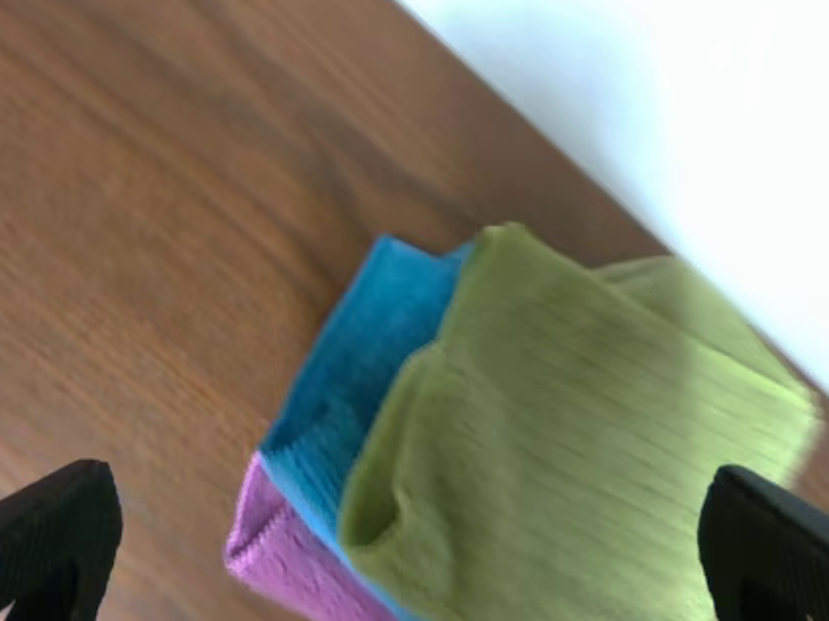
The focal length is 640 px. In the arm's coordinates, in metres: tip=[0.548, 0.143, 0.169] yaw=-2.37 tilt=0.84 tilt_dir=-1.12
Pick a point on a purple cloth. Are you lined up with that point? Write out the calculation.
Purple cloth: pixel (277, 561)
Going straight down, the gripper lands at: (279, 491)
Offset right in the image ≈ 0.008 m
Offset up in the image ≈ -0.023 m
Image right, in the arm's axes = (cos(yaw), sin(yaw)) = (cos(-2.37), sin(-2.37)) = (-0.717, -0.697)
Image up, in the arm's axes = (-sin(yaw), cos(yaw)) = (0.697, -0.717)
Move = offset right × image right + offset up × image up = 0.008 × (-0.717, -0.697) + (-0.023) × (0.697, -0.717) = (-0.022, 0.011) m
Goal = tip + move = (0.548, 0.143) + (-0.022, 0.011) = (0.526, 0.154) m
Length of the move = √((-0.022)² + 0.011²) = 0.025 m
Lined up (within 0.02 m)? 0.025 ≥ 0.02, so no
